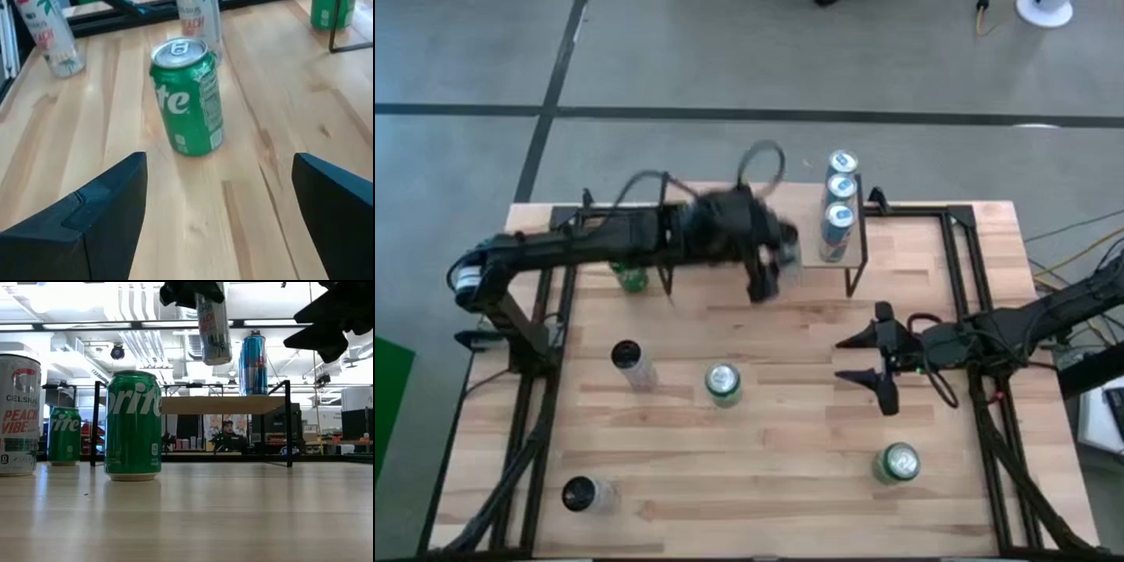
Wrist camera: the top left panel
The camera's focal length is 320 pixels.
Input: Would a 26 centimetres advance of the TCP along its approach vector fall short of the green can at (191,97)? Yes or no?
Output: No.
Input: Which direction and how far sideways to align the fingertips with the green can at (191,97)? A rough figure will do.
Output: Left 2 centimetres.
